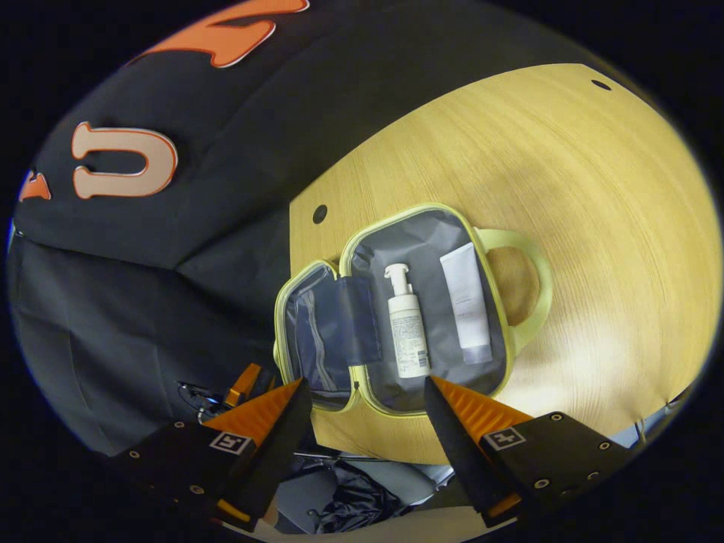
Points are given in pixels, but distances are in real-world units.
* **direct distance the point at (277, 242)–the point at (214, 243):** 19.8 centimeters
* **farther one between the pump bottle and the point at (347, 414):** the point at (347, 414)
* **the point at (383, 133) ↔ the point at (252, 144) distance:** 28.4 centimeters
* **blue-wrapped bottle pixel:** no blue-wrapped bottle in this image
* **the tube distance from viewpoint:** 27.3 centimeters
